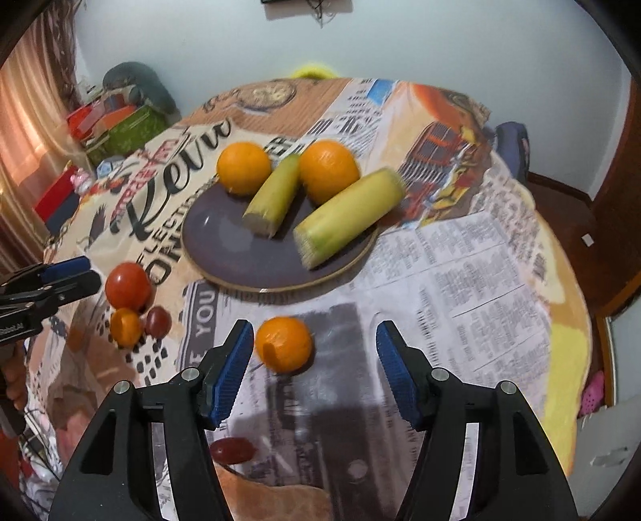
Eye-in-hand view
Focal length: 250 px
To pick up the small orange at (283, 343), how wide is it across? Measure in metres. No need to be exact.
Answer: Probably around 0.04 m.
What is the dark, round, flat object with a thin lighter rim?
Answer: A plate
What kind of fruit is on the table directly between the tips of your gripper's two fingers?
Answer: An orange
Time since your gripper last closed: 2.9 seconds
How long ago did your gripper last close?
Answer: 2.9 seconds ago
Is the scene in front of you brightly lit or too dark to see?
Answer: Brightly lit
In this picture, how far from the camera is the dark round plate at (224, 244)? Measure in metres. No need to be exact.
Answer: The dark round plate at (224, 244) sits about 0.22 m away.
